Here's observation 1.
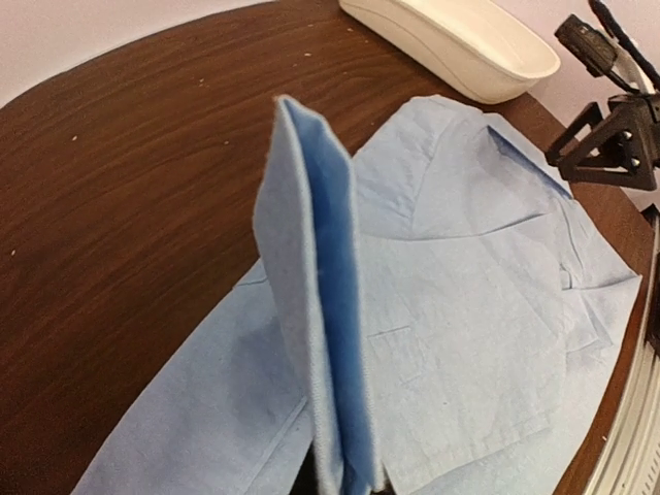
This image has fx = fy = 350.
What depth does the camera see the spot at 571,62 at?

Around 44.5 cm

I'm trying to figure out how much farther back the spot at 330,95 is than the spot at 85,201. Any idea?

Around 11.8 cm

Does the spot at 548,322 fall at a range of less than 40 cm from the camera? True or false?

True

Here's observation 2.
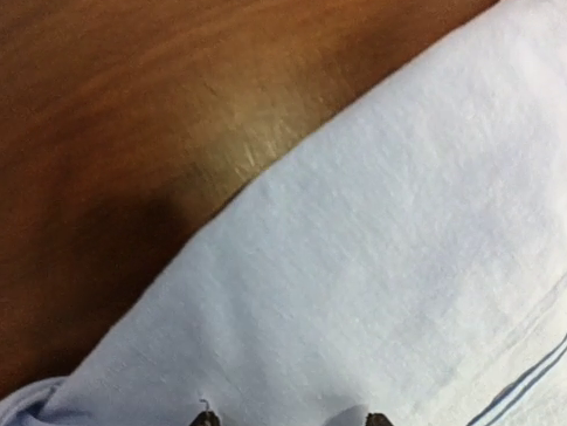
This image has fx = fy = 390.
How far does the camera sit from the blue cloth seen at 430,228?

Around 11.9 cm

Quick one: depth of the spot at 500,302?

Around 12.5 cm

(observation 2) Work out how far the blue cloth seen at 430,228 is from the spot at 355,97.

Around 4.9 cm

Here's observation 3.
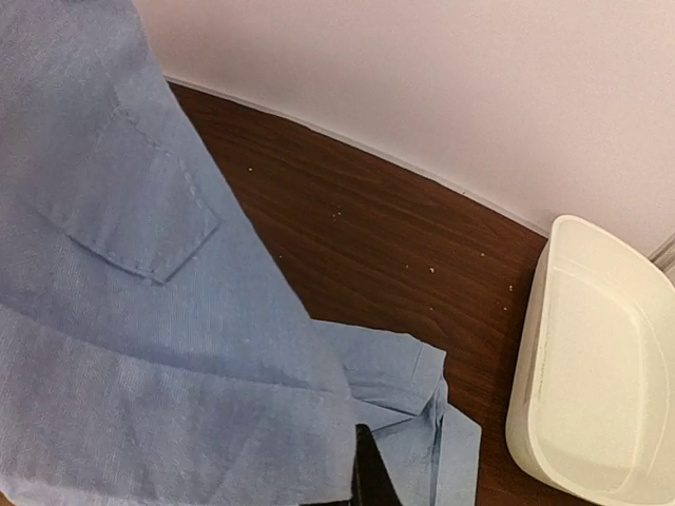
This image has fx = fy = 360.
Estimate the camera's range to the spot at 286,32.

Around 47.7 cm

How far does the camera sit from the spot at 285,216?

Around 44.1 cm

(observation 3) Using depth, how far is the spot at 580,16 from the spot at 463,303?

Around 38.5 cm

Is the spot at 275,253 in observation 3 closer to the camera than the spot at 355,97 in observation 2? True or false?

False

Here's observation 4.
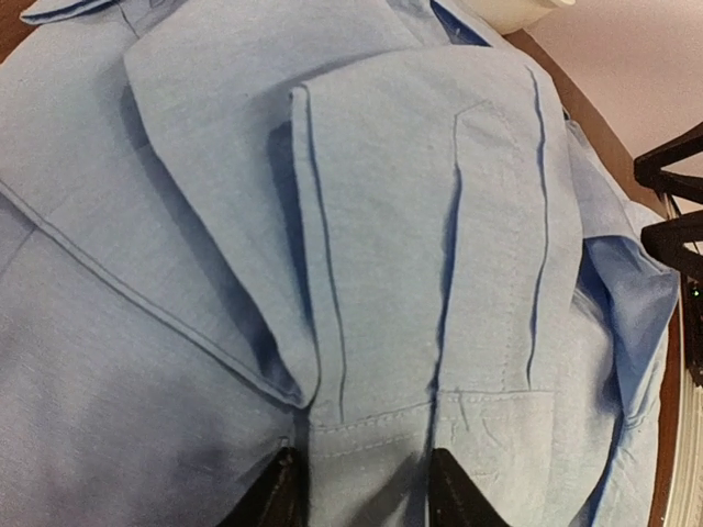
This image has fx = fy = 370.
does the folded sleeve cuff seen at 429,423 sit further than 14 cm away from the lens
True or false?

False

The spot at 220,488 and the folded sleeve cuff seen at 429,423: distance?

Around 6.0 cm

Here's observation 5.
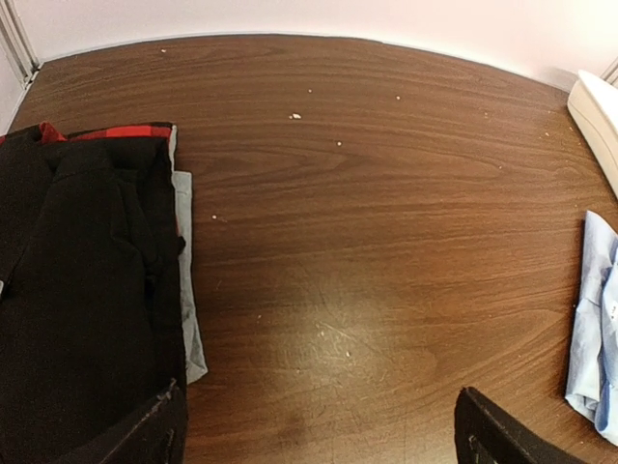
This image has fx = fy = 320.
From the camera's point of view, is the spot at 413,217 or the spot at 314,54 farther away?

The spot at 314,54

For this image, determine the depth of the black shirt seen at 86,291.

Around 14.4 cm

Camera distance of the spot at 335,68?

Around 37.4 cm

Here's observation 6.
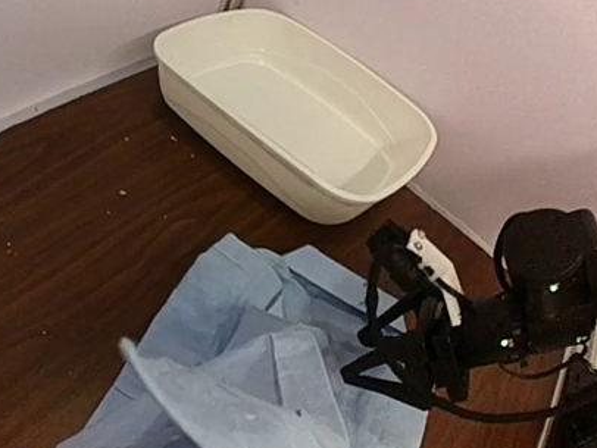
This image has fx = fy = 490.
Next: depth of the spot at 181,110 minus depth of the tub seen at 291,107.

Around -11.9 cm

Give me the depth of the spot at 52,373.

Around 36.1 cm

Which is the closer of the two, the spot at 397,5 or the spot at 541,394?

The spot at 541,394

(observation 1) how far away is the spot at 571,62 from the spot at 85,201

Around 71.4 cm

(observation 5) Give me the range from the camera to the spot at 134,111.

Around 29.5 cm

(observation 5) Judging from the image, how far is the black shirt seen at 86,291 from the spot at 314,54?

Around 38.0 cm

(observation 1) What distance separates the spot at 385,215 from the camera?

Around 26.9 cm

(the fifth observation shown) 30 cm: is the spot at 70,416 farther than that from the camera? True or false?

False

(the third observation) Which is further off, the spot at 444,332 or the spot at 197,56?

The spot at 197,56

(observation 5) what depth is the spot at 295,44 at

Around 38.3 cm

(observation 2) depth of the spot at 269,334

Around 10.8 cm

